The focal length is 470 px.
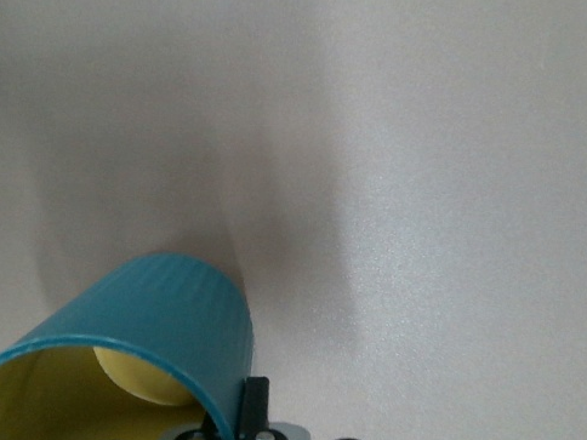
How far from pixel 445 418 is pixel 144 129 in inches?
7.23

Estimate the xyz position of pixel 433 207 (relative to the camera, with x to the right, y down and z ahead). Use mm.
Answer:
(59, -5, 201)

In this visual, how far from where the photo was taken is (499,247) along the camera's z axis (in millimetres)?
202

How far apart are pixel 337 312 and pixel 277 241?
4.1 centimetres

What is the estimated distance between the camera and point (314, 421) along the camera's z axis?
21.0 centimetres

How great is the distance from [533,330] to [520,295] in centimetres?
1.7

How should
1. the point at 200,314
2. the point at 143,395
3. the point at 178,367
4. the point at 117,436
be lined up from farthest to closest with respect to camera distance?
the point at 143,395
the point at 117,436
the point at 200,314
the point at 178,367

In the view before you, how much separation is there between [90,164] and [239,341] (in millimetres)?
102

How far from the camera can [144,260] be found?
190 mm

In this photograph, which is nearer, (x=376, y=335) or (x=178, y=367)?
(x=178, y=367)

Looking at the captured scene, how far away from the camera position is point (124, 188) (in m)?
0.200

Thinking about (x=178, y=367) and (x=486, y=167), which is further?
(x=486, y=167)

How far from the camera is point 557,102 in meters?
0.197

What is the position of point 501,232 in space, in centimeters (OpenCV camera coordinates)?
(8.8, 0.5, 20.2)

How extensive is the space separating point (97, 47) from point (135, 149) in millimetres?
45

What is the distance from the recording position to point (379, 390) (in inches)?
8.21

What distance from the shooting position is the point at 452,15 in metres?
0.194

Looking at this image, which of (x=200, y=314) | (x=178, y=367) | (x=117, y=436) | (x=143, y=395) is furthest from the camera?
(x=143, y=395)

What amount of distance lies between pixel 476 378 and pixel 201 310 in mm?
130

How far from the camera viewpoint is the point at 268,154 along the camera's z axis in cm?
19.9

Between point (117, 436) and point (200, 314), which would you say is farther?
point (117, 436)

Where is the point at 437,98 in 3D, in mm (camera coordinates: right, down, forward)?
(59, -50, 197)

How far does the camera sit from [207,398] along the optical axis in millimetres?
115
